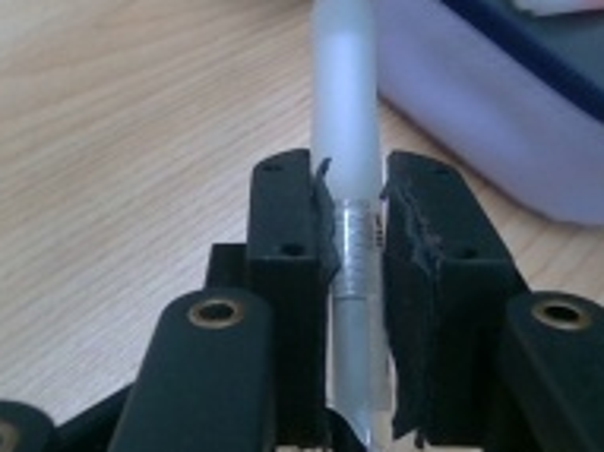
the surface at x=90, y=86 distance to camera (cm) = 19
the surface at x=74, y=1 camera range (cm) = 21
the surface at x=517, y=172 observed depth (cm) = 18
